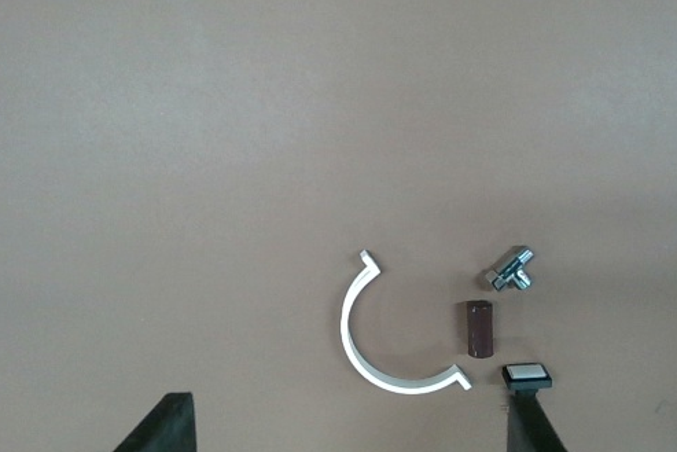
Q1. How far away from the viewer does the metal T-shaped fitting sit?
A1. Somewhere near 0.601 m.

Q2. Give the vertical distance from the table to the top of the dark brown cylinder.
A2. Its top is 0.026 m up.

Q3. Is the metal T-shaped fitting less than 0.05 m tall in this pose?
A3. yes

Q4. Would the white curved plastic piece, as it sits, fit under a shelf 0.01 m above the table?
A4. no

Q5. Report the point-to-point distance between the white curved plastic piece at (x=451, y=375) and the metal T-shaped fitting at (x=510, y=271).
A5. ~0.140 m

